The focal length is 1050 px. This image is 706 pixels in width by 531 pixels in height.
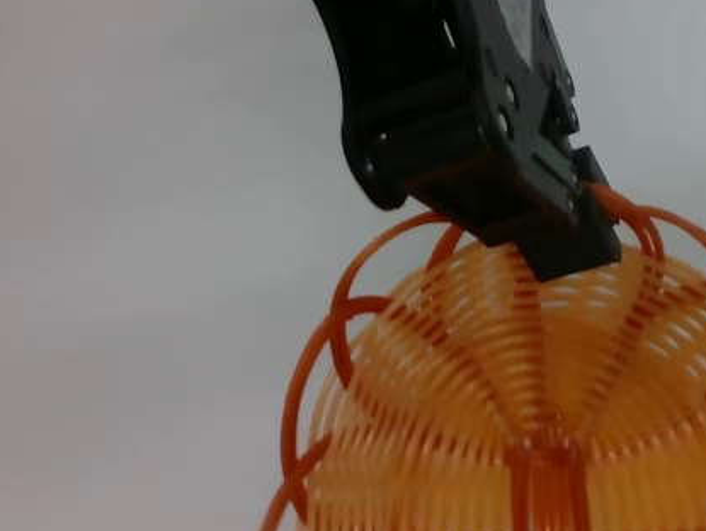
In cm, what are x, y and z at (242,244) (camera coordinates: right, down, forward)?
(-2.6, -0.5, 24.8)

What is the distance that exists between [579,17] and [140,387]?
133 millimetres

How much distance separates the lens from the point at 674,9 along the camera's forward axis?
0.806ft

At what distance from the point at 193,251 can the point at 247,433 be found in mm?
45

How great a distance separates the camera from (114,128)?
261 millimetres

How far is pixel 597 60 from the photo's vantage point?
0.24 m

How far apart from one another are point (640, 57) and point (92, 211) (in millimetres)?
134

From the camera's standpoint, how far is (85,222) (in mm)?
253

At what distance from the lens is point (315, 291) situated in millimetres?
242

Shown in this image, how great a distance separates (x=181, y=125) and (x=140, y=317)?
0.162 feet

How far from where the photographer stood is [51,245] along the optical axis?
0.25 meters

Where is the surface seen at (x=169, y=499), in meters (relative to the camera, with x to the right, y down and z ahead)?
(-0.039, 0.050, 0.230)

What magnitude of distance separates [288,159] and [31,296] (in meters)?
0.07

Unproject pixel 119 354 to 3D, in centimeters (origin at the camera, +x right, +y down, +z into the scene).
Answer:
(-5.3, 2.0, 24.1)

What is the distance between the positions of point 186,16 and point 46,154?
0.164 feet

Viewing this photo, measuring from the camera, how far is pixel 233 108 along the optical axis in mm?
259

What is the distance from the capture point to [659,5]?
0.25m

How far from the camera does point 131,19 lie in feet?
0.89
